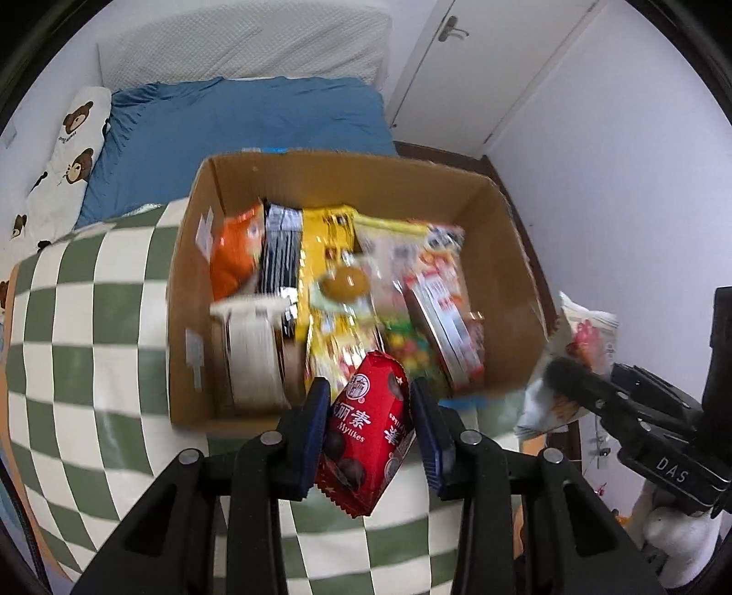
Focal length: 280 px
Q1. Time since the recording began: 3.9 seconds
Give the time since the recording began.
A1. 3.9 seconds

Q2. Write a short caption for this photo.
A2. Two black grippers hold snack packets beside an open box in a bedroom.

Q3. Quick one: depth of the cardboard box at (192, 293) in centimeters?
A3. 21 cm.

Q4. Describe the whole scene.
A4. An open cardboard box holding assorted packaged snacks sits on a green and white checked surface. A black gripper in the foreground holds a shiny red packet, and another gripper on the right holds a mostly white packet. Behind them are a bed with a blue sheet, a white door and pale walls.

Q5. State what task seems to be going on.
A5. Packaged snacks seem to be being moved into or out of a cardboard box with two grippers.

